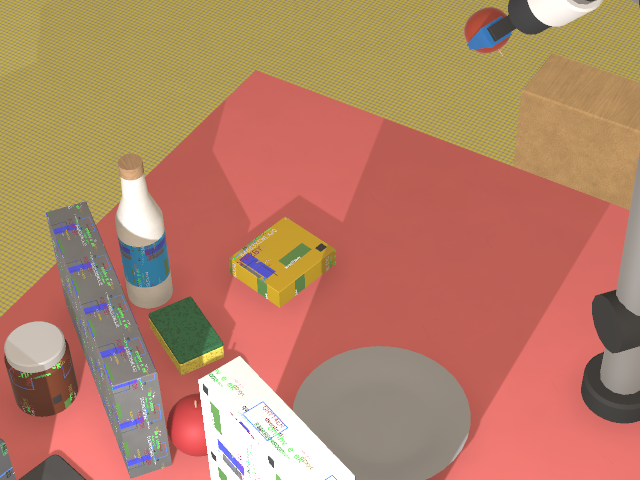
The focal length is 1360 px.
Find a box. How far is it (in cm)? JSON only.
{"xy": [110, 340], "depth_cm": 151.9}
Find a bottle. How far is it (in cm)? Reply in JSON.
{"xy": [142, 238], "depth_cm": 169.4}
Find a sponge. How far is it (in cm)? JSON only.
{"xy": [186, 335], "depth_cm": 171.3}
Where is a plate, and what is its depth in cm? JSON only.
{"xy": [386, 412], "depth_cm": 165.2}
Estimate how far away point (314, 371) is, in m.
1.68
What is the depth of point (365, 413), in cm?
165.1
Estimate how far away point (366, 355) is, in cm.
170.1
